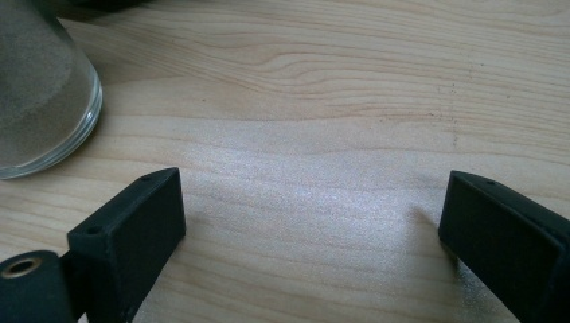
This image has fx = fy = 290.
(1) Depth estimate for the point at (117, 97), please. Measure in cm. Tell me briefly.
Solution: The point at (117, 97) appears at a camera distance of 7.6 centimetres.
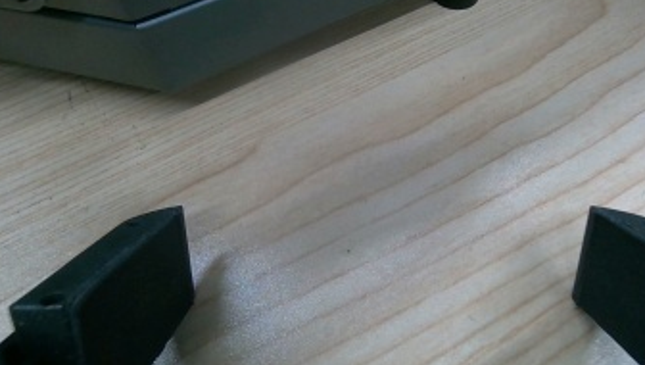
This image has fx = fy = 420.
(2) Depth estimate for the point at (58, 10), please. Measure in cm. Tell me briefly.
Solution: The point at (58, 10) appears at a camera distance of 10.6 centimetres.
